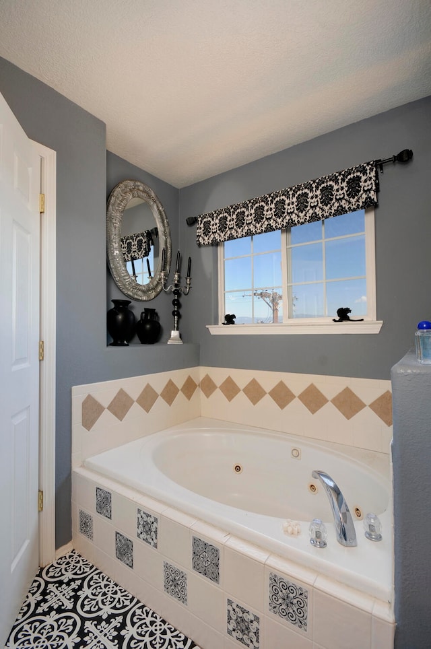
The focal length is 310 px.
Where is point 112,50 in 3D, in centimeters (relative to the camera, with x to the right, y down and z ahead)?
(-50, -135, 153)

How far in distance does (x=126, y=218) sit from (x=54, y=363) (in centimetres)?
128

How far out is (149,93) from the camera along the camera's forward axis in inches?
71.1

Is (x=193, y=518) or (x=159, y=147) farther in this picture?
(x=159, y=147)

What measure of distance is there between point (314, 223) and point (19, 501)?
8.02 ft

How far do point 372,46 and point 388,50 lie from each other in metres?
0.09

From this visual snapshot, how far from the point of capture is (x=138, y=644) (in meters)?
1.25

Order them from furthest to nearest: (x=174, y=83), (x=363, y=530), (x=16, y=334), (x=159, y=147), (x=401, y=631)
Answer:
1. (x=159, y=147)
2. (x=174, y=83)
3. (x=16, y=334)
4. (x=363, y=530)
5. (x=401, y=631)

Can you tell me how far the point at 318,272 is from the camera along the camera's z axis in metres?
2.32

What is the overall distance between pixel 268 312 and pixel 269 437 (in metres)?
0.97

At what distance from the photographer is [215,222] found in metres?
2.67

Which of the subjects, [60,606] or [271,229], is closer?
[60,606]

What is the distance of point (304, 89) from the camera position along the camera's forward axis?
1.77 meters

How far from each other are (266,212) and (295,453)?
5.74 feet

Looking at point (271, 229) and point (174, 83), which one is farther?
point (271, 229)

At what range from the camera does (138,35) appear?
146 centimetres

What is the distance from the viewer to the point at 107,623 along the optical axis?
1.34 m

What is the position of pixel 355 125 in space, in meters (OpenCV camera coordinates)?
(0.93, -1.32, 2.07)

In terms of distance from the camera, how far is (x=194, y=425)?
2496mm

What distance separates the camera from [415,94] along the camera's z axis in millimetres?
1811

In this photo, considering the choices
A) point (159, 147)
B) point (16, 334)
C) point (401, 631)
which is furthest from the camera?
point (159, 147)

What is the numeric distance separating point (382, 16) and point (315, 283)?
1418 millimetres

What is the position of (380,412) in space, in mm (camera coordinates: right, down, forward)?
(1042, 554, 1965)
